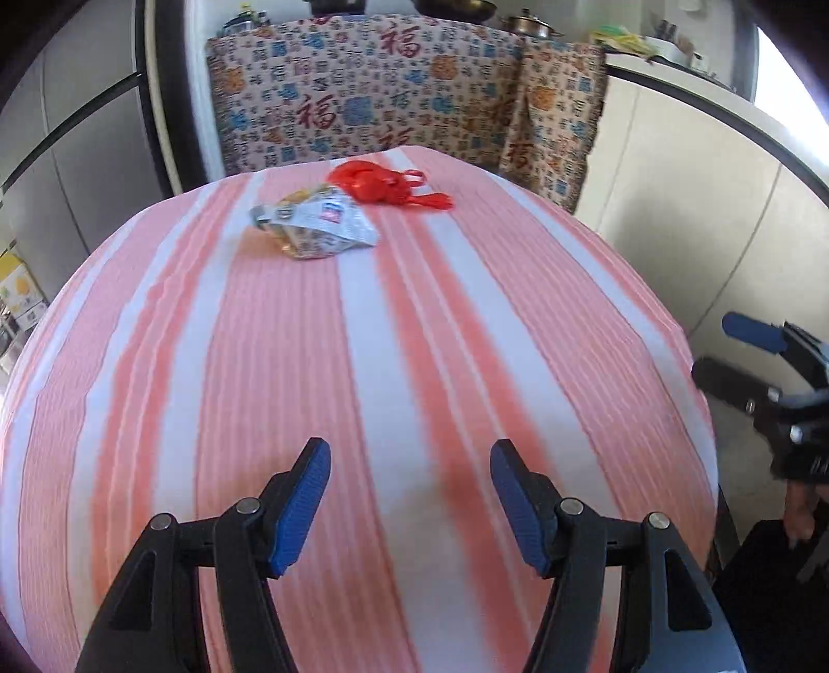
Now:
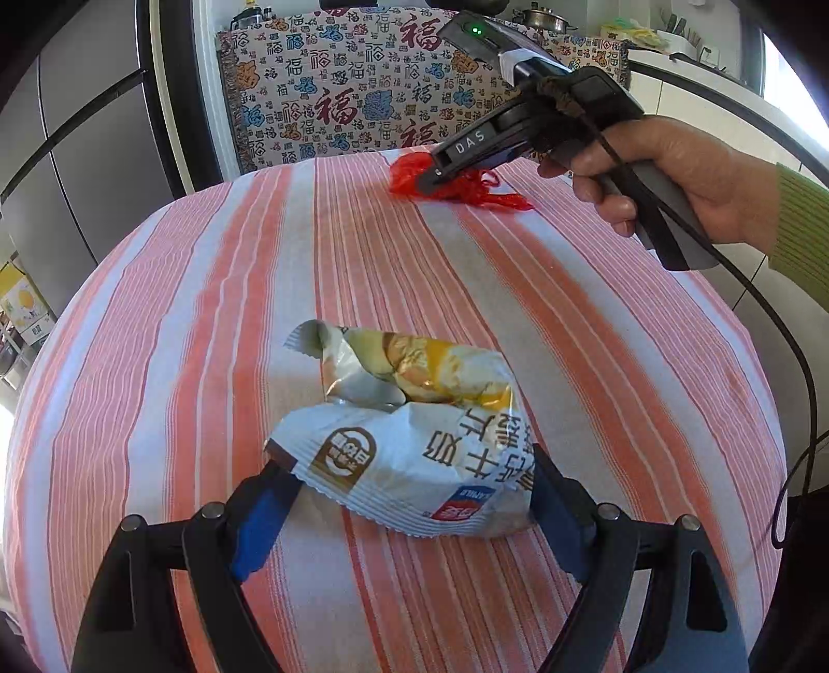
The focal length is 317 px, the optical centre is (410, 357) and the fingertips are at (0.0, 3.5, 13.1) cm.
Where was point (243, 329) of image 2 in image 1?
[173, 317]
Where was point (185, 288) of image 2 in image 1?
[144, 284]
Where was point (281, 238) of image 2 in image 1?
[220, 243]
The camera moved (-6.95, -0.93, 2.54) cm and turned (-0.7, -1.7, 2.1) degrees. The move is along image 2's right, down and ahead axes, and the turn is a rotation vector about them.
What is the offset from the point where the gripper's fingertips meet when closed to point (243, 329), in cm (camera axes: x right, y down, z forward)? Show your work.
Match in image 1: (173, 317)
Lens distortion: too large to triangulate
Depth ≈ 15.1 cm
Right of the camera ≈ -8.8 cm
Down from the camera ≈ -1.5 cm
Offset = (right, down, depth) − fingertips = (-8.8, -1.5, 15.1) − (0.0, 3.5, 13.1) = (-8.8, -5.0, 2.0) cm
Would closing now pinch that exact spot? no
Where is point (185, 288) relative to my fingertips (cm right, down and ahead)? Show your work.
Match in image 1: (144, 284)
Lens distortion: too large to triangulate
Depth ≈ 17.6 cm
Right of the camera ≈ -15.6 cm
Down from the camera ≈ -4.8 cm
Offset = (right, down, depth) − fingertips = (-15.6, -4.8, 17.6) − (0.0, 3.5, 13.1) = (-15.6, -8.3, 4.5) cm
Would closing now pinch that exact spot? no
